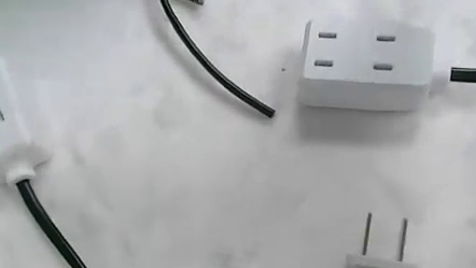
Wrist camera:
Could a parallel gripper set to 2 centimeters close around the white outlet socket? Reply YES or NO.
NO
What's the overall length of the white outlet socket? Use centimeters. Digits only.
4.7
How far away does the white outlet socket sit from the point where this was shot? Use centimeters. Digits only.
17.9
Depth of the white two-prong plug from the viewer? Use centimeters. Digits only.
17.4
